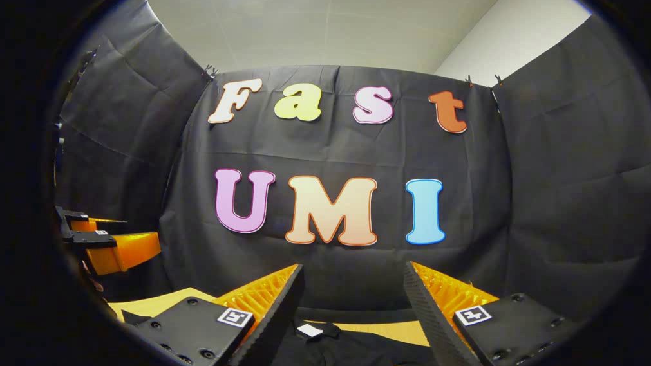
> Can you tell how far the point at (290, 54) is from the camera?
About 89.6 inches.
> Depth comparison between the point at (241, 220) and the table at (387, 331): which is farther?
The point at (241, 220).
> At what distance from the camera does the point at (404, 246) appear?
About 29.8 inches.
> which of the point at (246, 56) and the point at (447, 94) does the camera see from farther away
The point at (246, 56).
